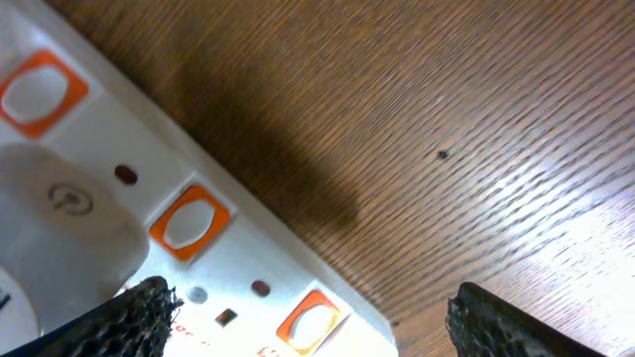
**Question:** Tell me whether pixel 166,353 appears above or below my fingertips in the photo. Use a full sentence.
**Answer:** In the photo, pixel 166,353 is below the fingertips.

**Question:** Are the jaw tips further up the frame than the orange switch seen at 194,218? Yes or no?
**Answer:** No.

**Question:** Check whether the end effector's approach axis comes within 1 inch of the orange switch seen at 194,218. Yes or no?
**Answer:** no

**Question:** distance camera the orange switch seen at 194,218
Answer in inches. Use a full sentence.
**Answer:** The range from the camera to the orange switch seen at 194,218 is 4.0 inches.

